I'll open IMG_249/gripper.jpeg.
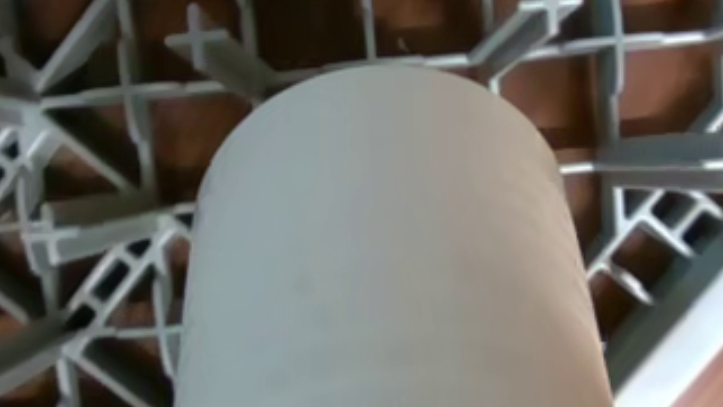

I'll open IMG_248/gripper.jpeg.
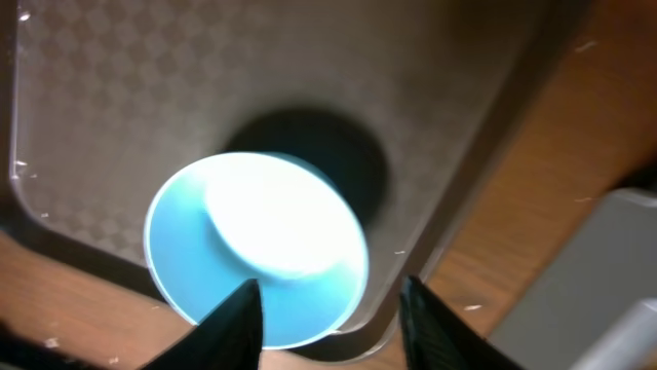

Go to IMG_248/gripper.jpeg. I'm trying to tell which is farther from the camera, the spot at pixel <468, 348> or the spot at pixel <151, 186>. the spot at pixel <151, 186>
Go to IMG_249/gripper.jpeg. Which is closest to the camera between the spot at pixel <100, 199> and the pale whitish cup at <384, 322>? The closer one is the pale whitish cup at <384, 322>.
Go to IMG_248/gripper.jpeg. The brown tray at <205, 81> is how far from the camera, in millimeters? About 195 mm.
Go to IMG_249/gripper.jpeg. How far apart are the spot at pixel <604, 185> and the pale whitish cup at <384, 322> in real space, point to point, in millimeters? Estimated: 172 mm.
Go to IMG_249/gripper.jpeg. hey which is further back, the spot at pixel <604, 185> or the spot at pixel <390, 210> The spot at pixel <604, 185>.
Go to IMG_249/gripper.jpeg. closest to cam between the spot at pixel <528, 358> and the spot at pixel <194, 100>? The spot at pixel <528, 358> sits closer.
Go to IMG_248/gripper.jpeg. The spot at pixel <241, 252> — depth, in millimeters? Looks like 228 mm.
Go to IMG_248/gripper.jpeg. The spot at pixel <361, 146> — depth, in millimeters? Somewhere near 199 mm.
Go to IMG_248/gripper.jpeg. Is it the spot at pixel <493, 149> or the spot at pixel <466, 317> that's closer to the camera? Closer: the spot at pixel <493, 149>
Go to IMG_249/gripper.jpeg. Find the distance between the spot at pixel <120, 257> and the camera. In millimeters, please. 238 mm from the camera.
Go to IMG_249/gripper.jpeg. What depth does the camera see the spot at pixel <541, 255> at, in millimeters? Close to 100 mm.
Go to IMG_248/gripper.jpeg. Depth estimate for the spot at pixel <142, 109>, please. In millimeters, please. Estimated at 204 mm.
